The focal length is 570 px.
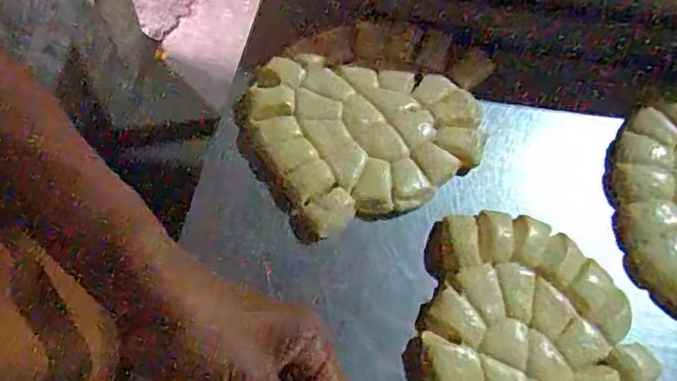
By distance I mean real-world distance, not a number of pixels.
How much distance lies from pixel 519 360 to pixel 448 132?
203mm

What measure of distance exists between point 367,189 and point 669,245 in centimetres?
25.8

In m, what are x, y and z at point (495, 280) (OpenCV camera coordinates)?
(0.127, 0.074, 0.511)

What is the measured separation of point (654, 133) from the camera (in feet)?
1.882

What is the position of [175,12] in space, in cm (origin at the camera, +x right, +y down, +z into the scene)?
(-50.8, -55.7, 168.6)

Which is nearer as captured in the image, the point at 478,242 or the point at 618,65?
the point at 478,242

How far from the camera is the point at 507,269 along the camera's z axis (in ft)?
1.688

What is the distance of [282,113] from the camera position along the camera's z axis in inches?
21.43

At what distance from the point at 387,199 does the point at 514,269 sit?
0.119 meters

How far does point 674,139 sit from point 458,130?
0.190 m

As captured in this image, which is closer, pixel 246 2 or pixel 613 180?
pixel 613 180

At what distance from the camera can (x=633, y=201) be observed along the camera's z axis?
55.7 centimetres

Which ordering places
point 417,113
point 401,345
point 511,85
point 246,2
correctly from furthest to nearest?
1. point 246,2
2. point 511,85
3. point 417,113
4. point 401,345

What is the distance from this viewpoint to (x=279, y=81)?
1.811 feet

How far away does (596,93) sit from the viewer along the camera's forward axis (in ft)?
2.079

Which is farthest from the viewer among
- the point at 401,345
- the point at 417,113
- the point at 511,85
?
the point at 511,85

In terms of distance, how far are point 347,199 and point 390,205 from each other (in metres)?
0.039

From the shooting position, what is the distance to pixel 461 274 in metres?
0.513

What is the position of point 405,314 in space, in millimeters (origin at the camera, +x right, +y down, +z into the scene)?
(52, 103, 500)

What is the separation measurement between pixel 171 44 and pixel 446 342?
1.429m

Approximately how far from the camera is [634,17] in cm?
56.6

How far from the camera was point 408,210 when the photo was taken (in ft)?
1.723

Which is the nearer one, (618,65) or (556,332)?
(556,332)
